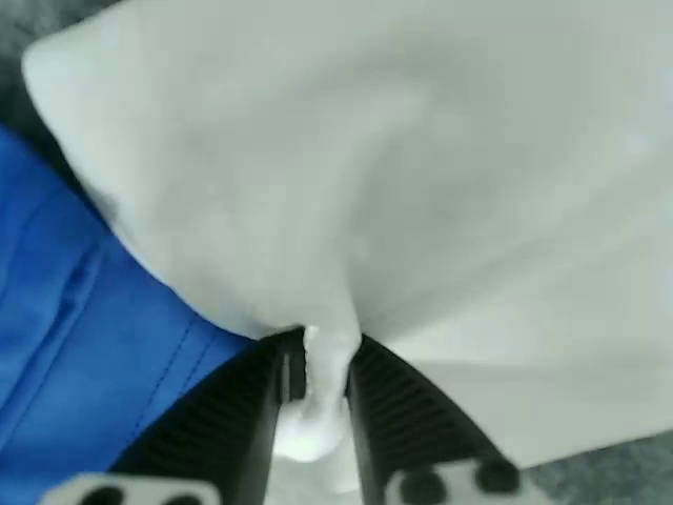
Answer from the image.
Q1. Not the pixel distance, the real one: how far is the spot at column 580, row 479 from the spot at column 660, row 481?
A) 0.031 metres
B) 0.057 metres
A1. A

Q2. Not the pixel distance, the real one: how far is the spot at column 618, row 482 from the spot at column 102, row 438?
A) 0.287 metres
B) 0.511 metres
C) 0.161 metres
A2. C

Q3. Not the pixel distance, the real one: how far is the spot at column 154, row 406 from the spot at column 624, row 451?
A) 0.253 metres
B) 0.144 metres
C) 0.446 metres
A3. B

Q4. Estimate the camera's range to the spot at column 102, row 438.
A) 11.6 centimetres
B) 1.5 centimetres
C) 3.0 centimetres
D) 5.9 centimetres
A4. A

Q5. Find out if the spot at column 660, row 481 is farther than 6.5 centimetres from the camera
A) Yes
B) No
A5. A

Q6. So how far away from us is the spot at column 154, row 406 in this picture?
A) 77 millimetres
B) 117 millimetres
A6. B

